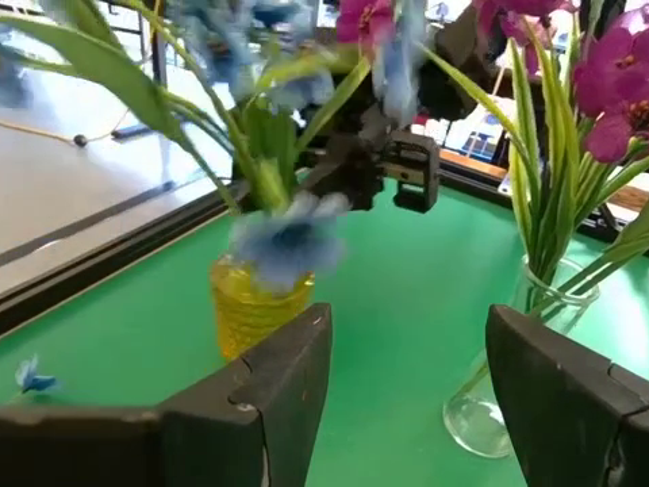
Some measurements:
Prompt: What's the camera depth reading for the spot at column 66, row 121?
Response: ~302.3 centimetres

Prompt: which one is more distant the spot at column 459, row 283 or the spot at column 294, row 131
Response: the spot at column 459, row 283

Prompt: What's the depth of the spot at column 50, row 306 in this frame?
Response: ~37.8 centimetres

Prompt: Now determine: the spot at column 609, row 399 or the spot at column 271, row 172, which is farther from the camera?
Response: the spot at column 271, row 172

